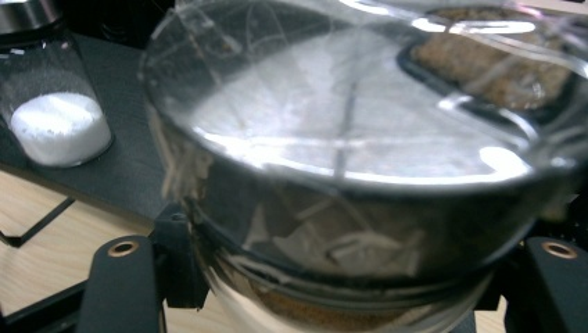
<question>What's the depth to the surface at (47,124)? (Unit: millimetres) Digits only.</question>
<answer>232</answer>
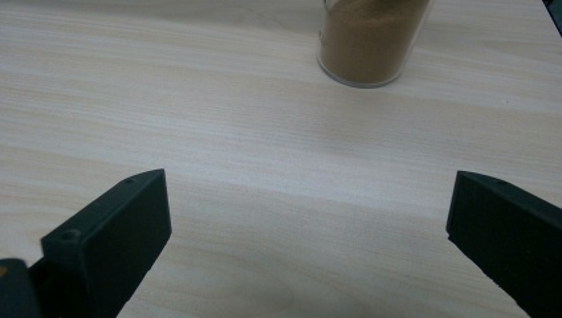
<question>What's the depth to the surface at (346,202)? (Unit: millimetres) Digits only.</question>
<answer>151</answer>
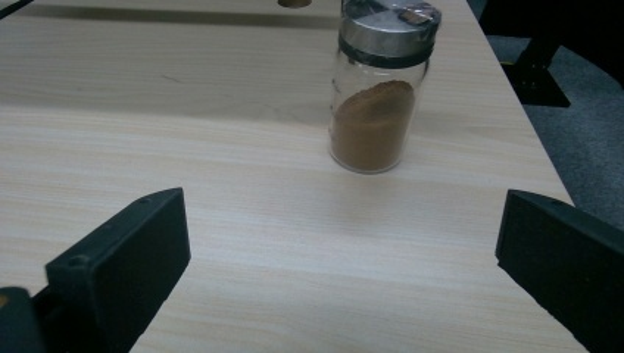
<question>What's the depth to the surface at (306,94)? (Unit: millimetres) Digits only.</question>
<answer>322</answer>
